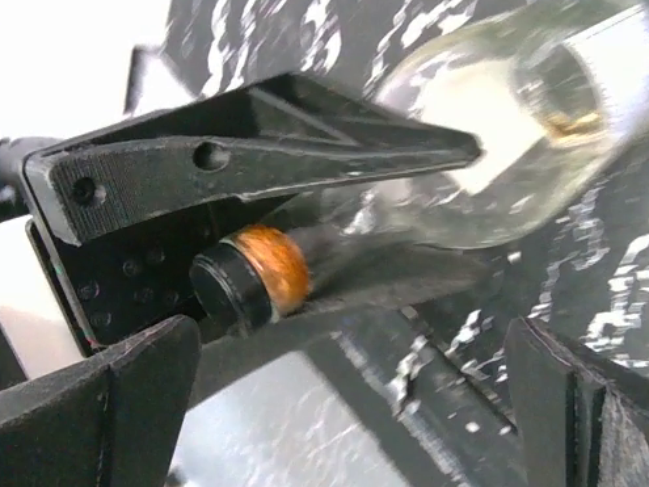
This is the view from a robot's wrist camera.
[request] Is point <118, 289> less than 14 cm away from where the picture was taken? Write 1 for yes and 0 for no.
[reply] 0
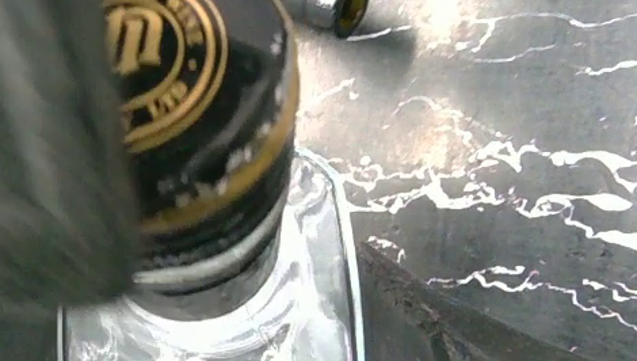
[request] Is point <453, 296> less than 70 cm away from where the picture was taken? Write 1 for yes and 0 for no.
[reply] 1
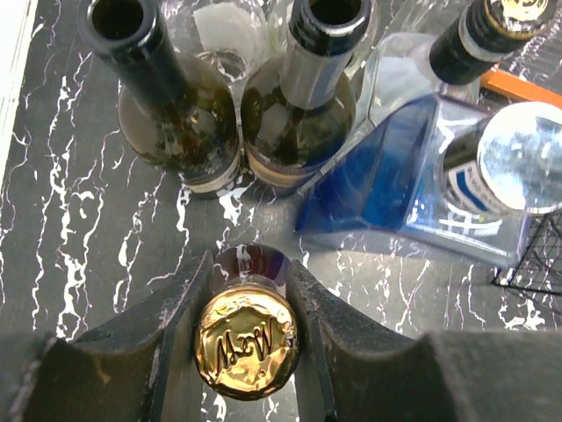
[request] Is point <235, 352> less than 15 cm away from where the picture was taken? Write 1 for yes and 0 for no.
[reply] 1
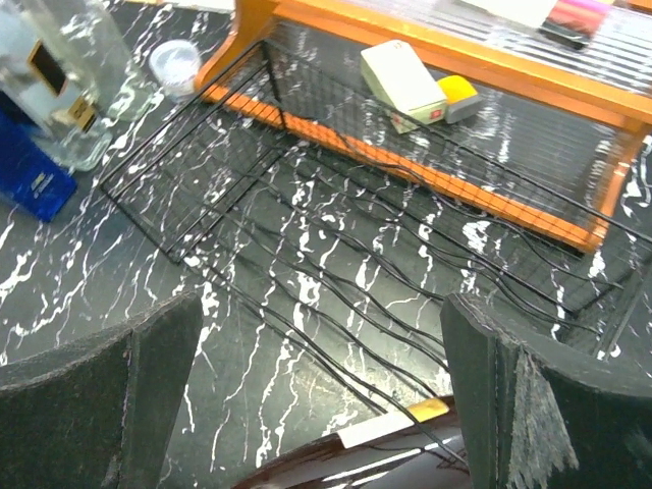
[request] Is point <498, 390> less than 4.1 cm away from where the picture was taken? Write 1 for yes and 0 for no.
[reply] 0
